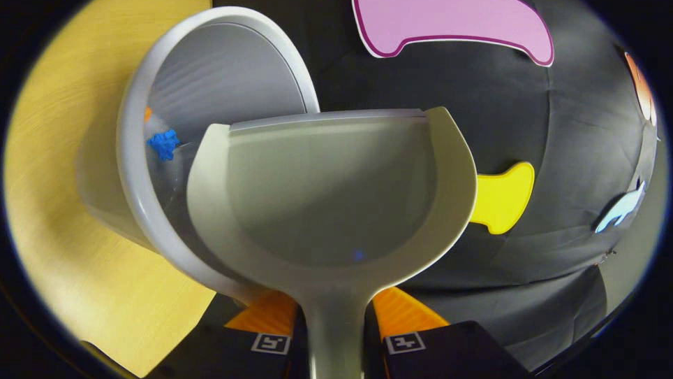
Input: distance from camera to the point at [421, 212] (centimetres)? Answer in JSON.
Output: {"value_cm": 15.5}
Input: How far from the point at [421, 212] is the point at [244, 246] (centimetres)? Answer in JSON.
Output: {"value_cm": 12.9}
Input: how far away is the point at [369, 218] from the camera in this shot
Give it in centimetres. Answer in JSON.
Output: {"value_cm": 15.7}
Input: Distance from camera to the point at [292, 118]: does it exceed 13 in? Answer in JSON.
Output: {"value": false}
